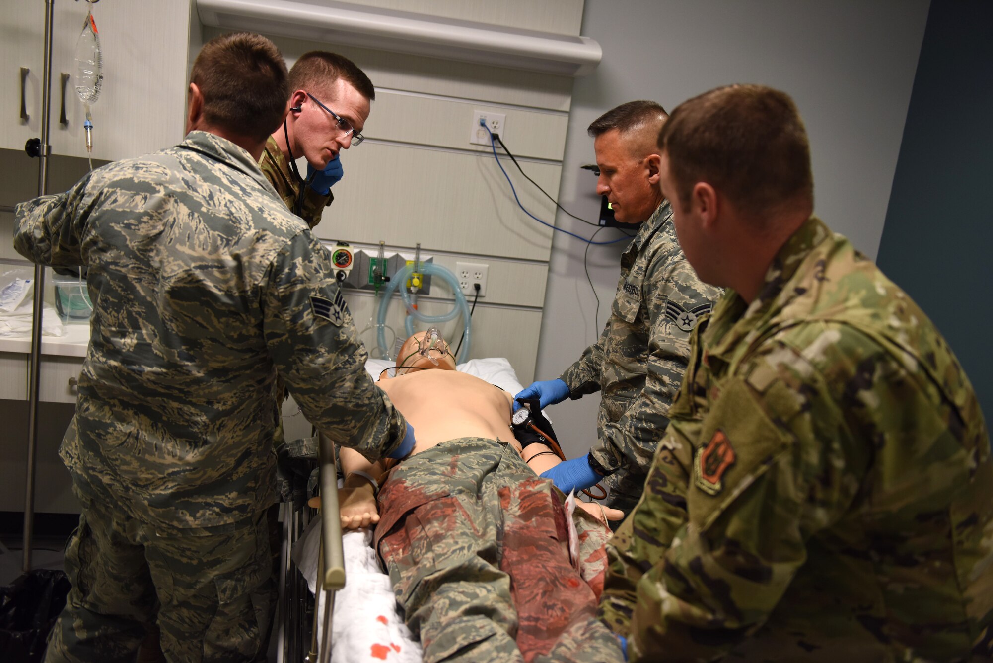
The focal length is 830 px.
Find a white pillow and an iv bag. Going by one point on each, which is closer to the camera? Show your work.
White pillow: at (472, 367), depth ≈ 279.9 cm
Iv bag: at (88, 62), depth ≈ 228.7 cm
Comparison: 228.7 < 279.9
Answer: iv bag
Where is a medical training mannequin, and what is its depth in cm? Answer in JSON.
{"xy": [431, 428], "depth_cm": 195.6}
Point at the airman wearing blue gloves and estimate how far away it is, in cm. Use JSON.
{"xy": [633, 319], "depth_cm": 198.6}
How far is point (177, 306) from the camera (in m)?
1.484
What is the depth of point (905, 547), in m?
1.139
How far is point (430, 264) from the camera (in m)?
2.880
